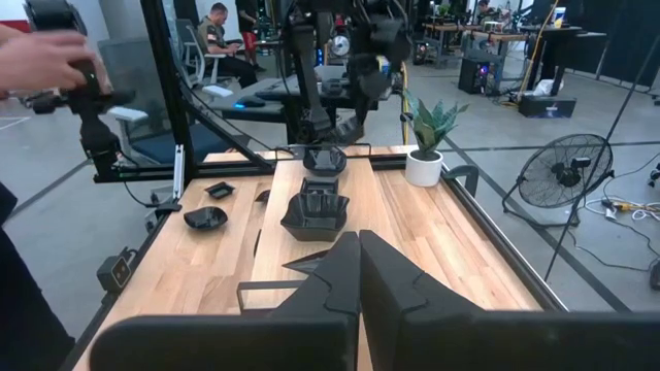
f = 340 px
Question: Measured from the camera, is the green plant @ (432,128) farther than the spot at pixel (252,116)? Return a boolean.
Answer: False

